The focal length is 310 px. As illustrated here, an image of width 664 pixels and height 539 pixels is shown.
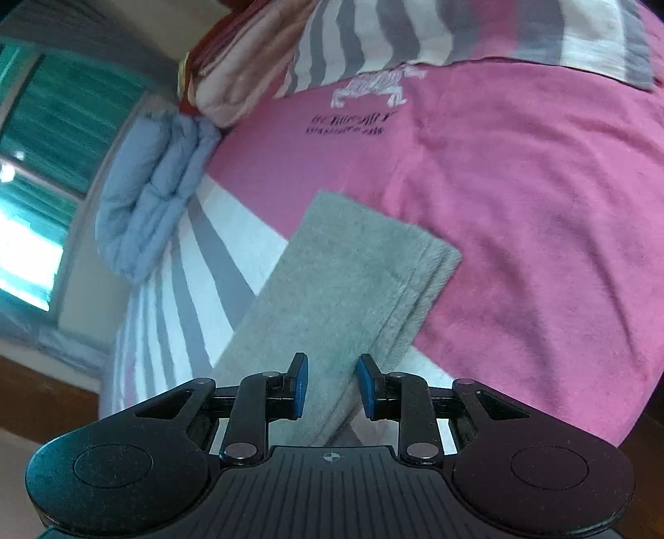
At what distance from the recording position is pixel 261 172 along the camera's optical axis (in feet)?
1.454

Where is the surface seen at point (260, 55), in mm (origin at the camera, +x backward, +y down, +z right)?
(-642, -636, -202)

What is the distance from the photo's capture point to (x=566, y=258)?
135 millimetres

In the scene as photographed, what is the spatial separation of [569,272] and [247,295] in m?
0.297

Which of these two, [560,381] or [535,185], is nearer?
[560,381]

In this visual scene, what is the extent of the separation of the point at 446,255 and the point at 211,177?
683 mm

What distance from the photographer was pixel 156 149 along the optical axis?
27.18 inches

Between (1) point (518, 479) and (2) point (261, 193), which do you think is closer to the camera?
(1) point (518, 479)

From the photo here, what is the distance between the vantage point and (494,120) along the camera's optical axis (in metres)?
0.192

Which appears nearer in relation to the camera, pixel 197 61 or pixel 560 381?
pixel 560 381

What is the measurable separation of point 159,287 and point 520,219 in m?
0.775

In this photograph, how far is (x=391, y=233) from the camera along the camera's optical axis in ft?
0.700

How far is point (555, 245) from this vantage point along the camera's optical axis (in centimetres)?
14.1

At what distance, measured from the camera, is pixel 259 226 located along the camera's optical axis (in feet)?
1.224

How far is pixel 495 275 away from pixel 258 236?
0.280 metres

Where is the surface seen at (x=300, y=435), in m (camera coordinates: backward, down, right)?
(-0.192, 0.099, -0.023)

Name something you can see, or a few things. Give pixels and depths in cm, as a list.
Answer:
- bed cover [519, 187]: 16.7 cm
- folded blue quilt [149, 195]: 75.3 cm
- pants [345, 269]: 23.2 cm

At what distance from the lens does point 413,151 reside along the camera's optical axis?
0.242m
